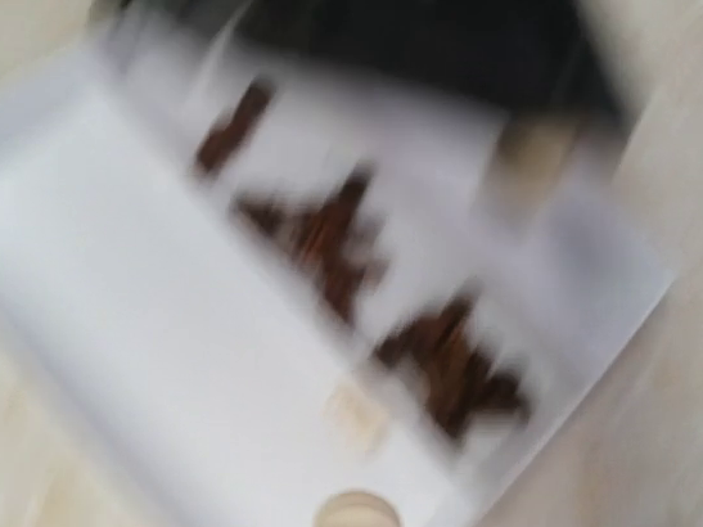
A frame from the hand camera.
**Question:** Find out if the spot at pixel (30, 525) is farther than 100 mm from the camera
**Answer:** Yes.

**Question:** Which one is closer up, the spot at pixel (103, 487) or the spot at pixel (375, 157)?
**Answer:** The spot at pixel (103, 487).

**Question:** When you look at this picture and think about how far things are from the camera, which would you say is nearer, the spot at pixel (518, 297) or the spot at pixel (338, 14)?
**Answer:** The spot at pixel (338, 14).

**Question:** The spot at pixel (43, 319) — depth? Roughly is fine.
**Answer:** 262 mm.

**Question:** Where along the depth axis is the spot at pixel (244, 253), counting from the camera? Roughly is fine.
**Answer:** 293 mm.

